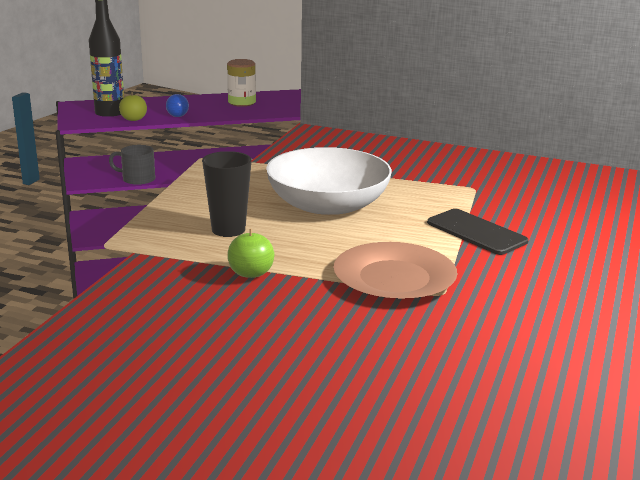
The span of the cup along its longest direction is 0.4 feet.
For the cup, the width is 0.2 feet.
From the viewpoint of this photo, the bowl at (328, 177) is 5.0 feet away.
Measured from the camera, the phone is 4.5 feet away.
